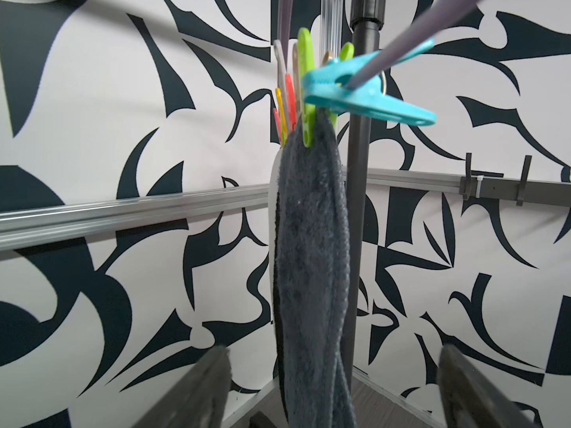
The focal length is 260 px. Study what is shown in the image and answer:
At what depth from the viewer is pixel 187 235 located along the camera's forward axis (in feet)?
1.489

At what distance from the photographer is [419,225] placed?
0.507 meters

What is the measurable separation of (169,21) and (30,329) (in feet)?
1.266

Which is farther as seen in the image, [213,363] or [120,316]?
[120,316]

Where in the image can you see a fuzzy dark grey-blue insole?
(312, 252)

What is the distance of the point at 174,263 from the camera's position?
44.6 cm

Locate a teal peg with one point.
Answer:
(363,94)

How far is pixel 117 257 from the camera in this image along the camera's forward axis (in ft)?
1.289

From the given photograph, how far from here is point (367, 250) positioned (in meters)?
0.602

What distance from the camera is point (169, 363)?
1.527 feet

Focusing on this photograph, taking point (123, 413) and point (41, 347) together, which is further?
point (123, 413)

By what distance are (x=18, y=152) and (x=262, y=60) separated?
35.3 cm

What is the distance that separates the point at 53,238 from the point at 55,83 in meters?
0.153

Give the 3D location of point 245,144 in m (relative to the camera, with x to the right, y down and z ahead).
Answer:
(-0.068, -0.118, 0.495)

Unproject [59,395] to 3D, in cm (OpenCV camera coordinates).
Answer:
(-27.2, 20.8, 37.4)

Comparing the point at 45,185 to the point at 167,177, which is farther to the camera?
the point at 167,177

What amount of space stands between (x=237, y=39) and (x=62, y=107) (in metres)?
0.260

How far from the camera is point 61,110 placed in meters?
0.330

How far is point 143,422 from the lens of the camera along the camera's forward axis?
2.70 inches
